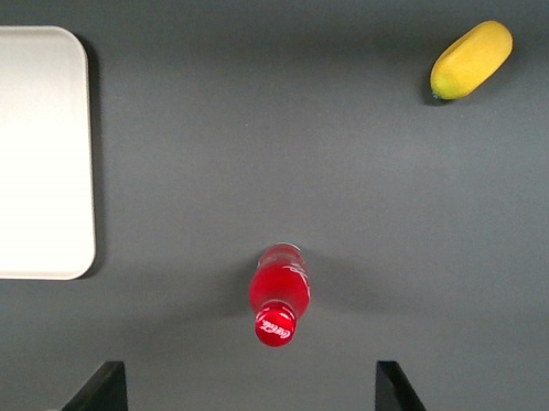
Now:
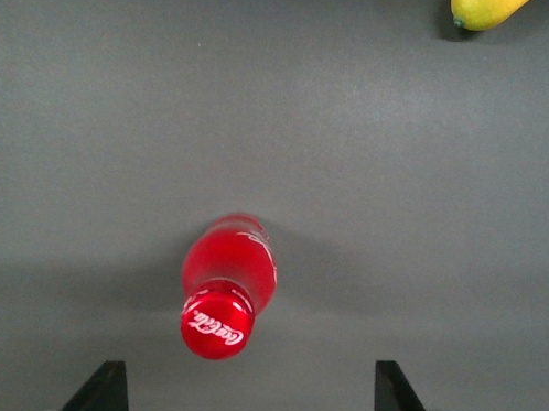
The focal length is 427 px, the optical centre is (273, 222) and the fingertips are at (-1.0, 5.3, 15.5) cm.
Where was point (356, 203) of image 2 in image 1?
[368, 231]
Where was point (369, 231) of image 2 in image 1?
[380, 252]
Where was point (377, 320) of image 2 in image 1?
[389, 316]
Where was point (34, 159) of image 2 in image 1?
[137, 212]
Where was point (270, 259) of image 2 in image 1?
[305, 282]
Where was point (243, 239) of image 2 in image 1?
[286, 271]
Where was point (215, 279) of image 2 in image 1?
[272, 301]
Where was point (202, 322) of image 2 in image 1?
[267, 326]
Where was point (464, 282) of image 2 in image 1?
[456, 286]
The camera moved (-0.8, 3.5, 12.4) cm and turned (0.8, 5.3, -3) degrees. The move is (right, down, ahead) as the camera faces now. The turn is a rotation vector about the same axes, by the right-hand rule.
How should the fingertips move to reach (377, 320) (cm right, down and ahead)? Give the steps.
Same point in image 1: (389, 316)
Lens distortion: small
Corrected for the turn = (389, 316) rotated by (-0.8, -5.3, 3) degrees = (343, 325)
Disparity in x = 343 - 377 = -34 px
Pixels from centre = 343 - 273 = 70 px
Depth = (focal length * move right - pixels from centre * move ahead) / disparity = (427 * (-0.8) - 70 * 12.4) / (-34) = (-341.6 - 868) / (-34) = -1209.6 / (-34) = 35.6 cm
Right of the camera = (x - centre x) * depth / focal length = (377 - 273) * 35.6 / 427 = 8.7 cm
Down from the camera = (y - centre y) * depth / focal length = (320 - 222) * 35.6 / 427 = 8.2 cm
Offset = (right, down, depth) - fingertips = (8.7, 8.2, 35.6) - (-1.0, 5.3, 15.5) = (9.7, 2.9, 20.1) cm
Would closing now pinch that exact spot? no
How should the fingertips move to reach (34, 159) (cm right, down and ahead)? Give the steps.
Same point in image 1: (137, 212)
Lens distortion: small
Corrected for the turn = (137, 212) rotated by (-0.8, -5.3, 3) degrees = (93, 209)
Disparity in x = 93 - 34 = 59 px
Pixels from centre = 93 - 273 = -180 px
Depth = (focal length * move right - pixels from centre * move ahead) / disparity = (427 * (-0.8) - (-180) * 12.4) / 59 = (-341.6 - (-2232)) / 59 = 1890.4 / 59 = 32.0 cm
Right of the camera ~ -18.1 cm
Down from the camera ~ -4.8 cm
Offset = (right, down, depth) - fingertips = (-18.1, -4.8, 32.0) - (-1.0, 5.3, 15.5) = (-17.1, -10.1, 16.5) cm
Would closing now pinch that exact spot? no
